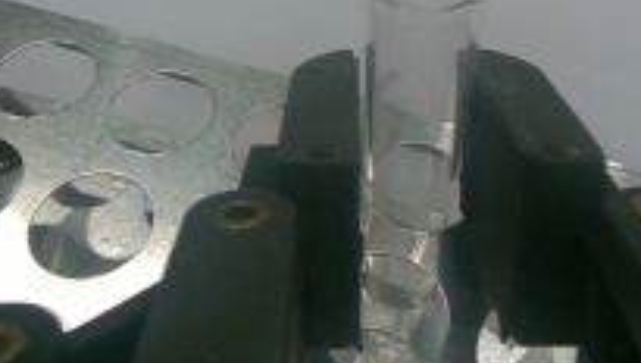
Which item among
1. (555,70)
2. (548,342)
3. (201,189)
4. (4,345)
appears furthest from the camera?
(555,70)

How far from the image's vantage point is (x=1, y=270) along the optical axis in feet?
0.342

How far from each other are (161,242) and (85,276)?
0.038 feet

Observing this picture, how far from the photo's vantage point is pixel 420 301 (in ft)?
0.294

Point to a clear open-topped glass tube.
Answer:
[420, 54]

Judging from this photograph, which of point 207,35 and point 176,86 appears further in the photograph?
point 207,35

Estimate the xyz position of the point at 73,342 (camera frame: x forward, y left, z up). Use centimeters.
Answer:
(6.7, 2.3, -1.5)

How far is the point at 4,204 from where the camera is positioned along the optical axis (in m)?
0.112

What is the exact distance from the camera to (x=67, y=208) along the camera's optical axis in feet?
0.361

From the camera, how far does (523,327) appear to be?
8.2 cm

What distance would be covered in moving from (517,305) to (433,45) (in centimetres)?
3.2

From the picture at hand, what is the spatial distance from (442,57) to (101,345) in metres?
0.049

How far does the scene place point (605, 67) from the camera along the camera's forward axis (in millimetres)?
223

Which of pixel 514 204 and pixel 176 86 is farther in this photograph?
pixel 176 86

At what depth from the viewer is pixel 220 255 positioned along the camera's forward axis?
6.8 centimetres

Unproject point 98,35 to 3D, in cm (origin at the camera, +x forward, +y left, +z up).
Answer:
(13.0, 4.2, 2.8)

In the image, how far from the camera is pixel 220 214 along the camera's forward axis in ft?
0.239
